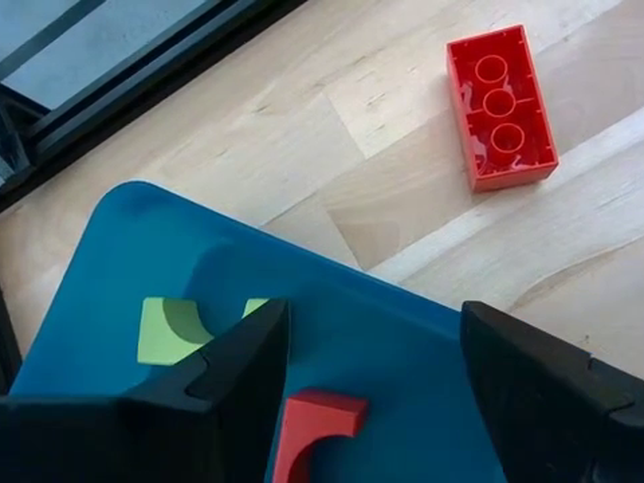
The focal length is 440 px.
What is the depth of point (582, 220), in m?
0.186
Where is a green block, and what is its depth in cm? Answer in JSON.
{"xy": [173, 334], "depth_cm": 18.4}
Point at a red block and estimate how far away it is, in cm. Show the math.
Location: (506, 140)
Edges: (458, 120), (542, 99)
Apparent size = √((542 − 458)² + (120 − 99)²) = 87 px
Actual size ≈ 3.4 cm
Depth = focal length × actual size ÷ apparent size = 440 × 3.4 ÷ 87 = 17.2 cm
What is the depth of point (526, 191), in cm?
19.3
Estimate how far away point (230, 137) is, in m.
0.235
